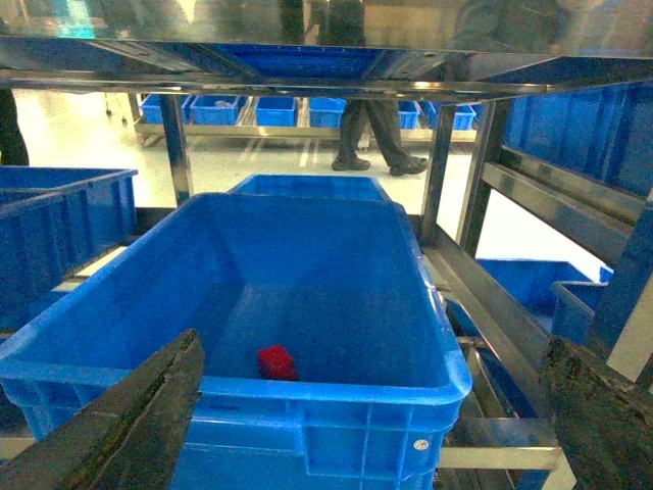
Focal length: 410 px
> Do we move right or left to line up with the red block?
Left.
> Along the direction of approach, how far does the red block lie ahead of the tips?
28.0 cm.
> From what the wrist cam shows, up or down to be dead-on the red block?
Down.
